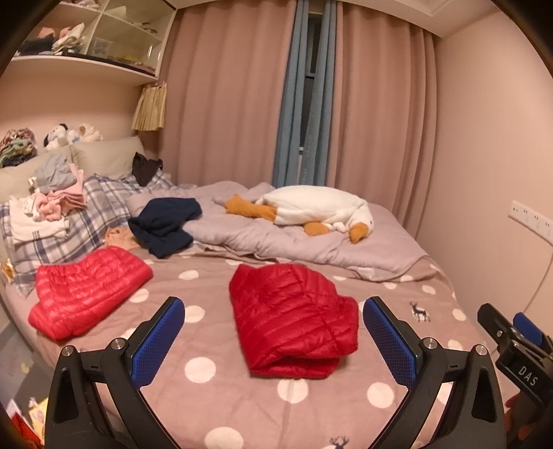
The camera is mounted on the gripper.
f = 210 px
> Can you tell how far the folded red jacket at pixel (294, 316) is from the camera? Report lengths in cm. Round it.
40 cm
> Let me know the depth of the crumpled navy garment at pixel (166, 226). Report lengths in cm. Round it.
81 cm
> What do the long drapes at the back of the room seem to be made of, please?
They seem to be made of woven fabric.
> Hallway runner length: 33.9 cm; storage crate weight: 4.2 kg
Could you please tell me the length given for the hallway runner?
The hallway runner's length is given as 33.9 cm.
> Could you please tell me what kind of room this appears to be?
It appears to be a bedroom.
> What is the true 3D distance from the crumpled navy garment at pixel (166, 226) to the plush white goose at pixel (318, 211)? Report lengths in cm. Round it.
67 cm
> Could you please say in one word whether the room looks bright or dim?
Bright
